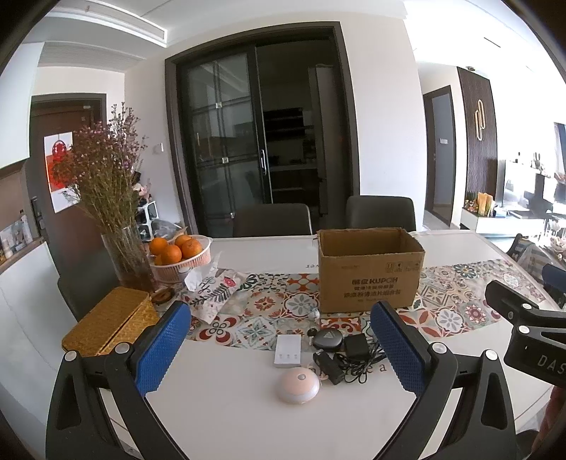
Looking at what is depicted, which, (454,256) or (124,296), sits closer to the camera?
(124,296)

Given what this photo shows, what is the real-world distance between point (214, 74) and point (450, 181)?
11.900ft

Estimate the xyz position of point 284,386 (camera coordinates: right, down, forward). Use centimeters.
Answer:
(0.6, 23.5, 29.4)

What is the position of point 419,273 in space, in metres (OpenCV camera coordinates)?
(0.301, 0.071, 0.401)

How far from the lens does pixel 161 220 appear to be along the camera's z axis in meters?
1.846

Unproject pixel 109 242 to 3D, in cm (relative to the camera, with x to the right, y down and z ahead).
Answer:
(-46.6, 0.6, 45.7)

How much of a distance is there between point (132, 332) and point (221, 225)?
172.4 cm

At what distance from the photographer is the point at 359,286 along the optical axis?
43.4 centimetres

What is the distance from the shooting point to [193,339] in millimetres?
437

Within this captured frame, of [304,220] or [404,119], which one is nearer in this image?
[304,220]

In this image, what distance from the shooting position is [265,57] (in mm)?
1701

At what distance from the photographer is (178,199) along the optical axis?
185.5cm

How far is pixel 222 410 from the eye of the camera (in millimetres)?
276

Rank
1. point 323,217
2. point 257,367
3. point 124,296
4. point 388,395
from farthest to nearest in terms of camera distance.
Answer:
point 323,217 → point 124,296 → point 257,367 → point 388,395

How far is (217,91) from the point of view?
1513 mm

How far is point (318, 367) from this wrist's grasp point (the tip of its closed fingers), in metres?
0.295

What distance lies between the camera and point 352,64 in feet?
3.879

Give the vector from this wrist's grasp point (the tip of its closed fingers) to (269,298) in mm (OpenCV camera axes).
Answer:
(-30, 117, 432)

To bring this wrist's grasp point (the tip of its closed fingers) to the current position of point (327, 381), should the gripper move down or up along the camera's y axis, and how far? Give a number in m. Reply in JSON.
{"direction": "down", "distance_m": 0.213}

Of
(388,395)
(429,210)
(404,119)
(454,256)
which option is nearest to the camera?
(388,395)

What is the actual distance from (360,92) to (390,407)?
5.831 ft

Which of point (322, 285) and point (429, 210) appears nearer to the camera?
point (322, 285)

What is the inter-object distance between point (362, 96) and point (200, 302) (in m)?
1.678

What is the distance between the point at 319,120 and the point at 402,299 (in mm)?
1658

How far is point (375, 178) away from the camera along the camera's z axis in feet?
5.034

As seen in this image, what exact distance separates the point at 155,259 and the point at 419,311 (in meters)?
0.819

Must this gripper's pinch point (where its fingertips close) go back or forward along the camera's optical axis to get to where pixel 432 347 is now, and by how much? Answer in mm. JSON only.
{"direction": "back", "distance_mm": 68}
